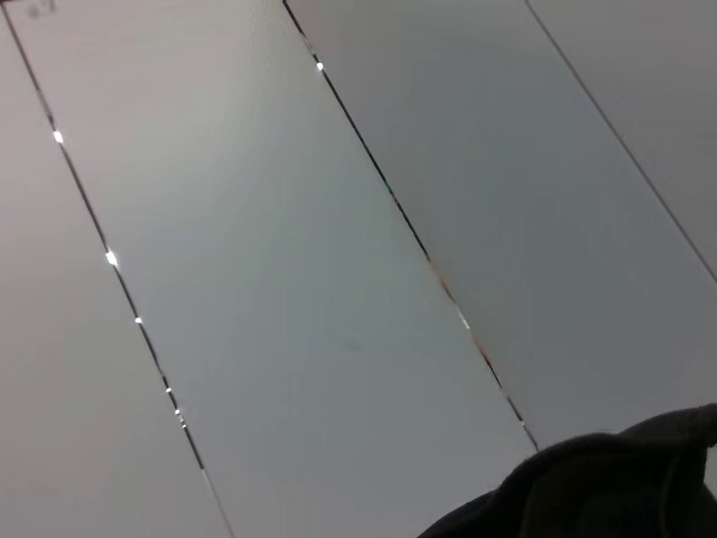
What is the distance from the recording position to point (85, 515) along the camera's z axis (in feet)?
2.468

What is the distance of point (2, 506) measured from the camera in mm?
734

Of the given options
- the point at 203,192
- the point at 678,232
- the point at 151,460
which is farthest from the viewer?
the point at 203,192

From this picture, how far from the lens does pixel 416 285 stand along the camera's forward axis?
953 mm

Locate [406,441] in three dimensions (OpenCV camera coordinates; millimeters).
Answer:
(52, 220, 876)

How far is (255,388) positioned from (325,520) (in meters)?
0.179

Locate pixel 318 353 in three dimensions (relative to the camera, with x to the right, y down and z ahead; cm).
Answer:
(-6.1, 10.9, 88.6)

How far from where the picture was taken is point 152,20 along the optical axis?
1002 millimetres

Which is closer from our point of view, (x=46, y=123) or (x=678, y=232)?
(x=678, y=232)

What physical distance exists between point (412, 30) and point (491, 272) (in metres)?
0.319

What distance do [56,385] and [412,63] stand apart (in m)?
0.580

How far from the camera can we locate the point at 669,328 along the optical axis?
2.250 ft

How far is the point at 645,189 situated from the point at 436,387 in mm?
381

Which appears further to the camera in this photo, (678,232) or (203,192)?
(203,192)

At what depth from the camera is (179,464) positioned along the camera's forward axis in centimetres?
79.6

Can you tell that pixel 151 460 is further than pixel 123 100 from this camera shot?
No

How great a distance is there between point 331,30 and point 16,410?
2.126 ft

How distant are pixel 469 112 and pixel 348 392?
383 mm

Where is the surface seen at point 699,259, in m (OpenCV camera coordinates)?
(0.318, -0.011, 0.653)

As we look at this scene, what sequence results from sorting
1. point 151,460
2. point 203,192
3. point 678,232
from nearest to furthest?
point 678,232 < point 151,460 < point 203,192

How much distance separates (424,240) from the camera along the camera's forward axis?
3.143ft

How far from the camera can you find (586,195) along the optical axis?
720 millimetres

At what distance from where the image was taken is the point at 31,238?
84.5 centimetres
